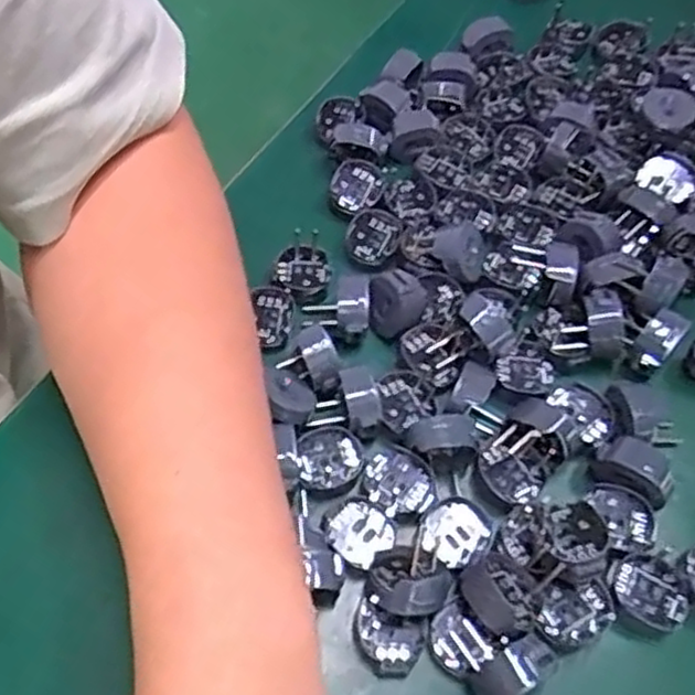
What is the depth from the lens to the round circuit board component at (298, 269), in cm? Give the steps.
Opposite edges: (272, 271), (332, 271)
Real size across the line of sight: about 2.8 cm
Apparent size = 332 - 272 = 60 px
Focal length: about 790 px
Distance = focal length * real size / apparent size = 790 * 2.8 / 60 = 36.9 cm
